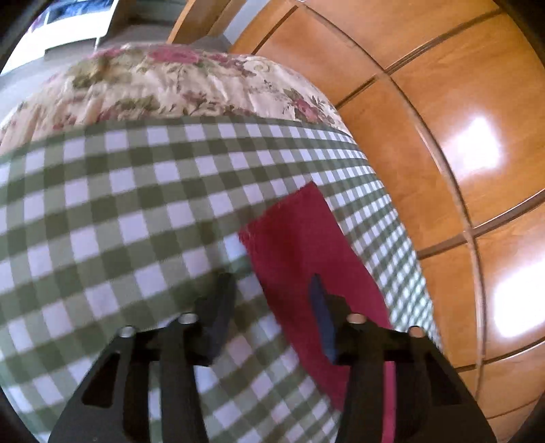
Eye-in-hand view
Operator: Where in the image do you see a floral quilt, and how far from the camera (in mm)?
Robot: <170, 85>, 145 mm
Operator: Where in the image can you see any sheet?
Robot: <119, 204>
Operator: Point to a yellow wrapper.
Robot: not found
